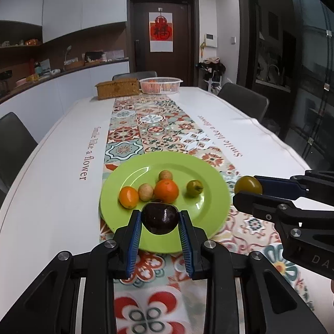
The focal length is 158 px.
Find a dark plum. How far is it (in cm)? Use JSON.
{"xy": [159, 218], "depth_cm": 11.2}
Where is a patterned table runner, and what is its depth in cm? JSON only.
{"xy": [151, 123], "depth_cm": 50.7}
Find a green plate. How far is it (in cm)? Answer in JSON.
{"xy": [215, 179], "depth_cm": 27.7}
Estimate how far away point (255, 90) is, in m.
1.541
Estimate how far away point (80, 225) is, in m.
0.230
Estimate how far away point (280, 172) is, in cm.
31.6
